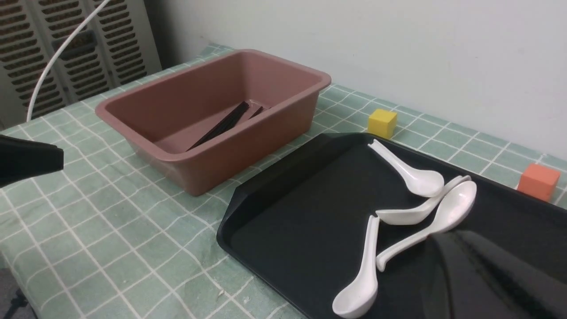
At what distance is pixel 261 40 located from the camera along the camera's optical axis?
908mm

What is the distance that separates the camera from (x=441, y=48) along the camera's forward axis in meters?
0.629

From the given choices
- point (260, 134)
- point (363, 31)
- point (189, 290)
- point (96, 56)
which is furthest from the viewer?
point (96, 56)

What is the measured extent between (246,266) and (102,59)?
2.826 ft

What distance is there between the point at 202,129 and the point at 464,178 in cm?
41.5

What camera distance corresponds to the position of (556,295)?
8.8cm

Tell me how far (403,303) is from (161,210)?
0.318 meters

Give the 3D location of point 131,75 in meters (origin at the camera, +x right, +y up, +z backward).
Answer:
(-0.434, 0.250, -1.151)

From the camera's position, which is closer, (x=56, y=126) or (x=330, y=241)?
(x=330, y=241)

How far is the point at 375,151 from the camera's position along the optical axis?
58.7 centimetres

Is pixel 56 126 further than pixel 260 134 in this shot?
Yes

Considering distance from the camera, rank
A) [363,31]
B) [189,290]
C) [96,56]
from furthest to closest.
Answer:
[96,56]
[363,31]
[189,290]

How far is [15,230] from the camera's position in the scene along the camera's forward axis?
523mm

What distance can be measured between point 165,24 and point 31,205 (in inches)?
29.80

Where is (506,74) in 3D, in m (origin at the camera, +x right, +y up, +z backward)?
(0.321, 0.127, -0.582)

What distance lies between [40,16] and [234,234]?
767 millimetres

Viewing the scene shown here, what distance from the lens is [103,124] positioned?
731mm

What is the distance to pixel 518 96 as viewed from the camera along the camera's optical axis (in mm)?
585

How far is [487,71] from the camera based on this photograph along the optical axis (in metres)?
0.598

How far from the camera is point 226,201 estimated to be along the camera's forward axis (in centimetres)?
53.2

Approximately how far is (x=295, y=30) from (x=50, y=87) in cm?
62.7

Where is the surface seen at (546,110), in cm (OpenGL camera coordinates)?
(37.0, 7.4, -56.8)

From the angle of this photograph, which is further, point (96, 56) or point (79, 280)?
point (96, 56)
